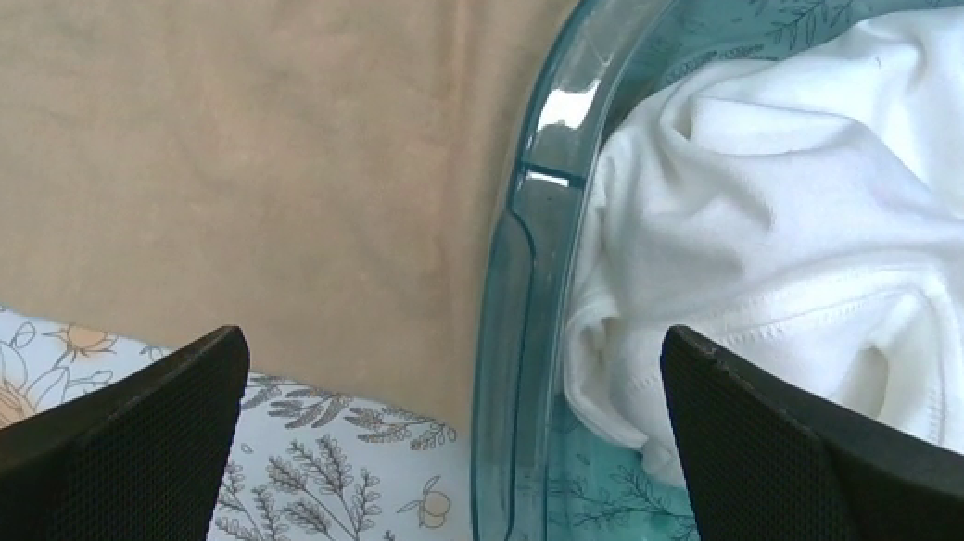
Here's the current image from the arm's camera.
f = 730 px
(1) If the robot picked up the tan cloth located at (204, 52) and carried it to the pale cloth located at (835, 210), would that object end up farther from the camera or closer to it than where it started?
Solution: Closer.
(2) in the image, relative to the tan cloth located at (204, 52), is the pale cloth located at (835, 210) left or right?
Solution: Right.
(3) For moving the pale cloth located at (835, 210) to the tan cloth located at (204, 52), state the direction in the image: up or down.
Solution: Up.
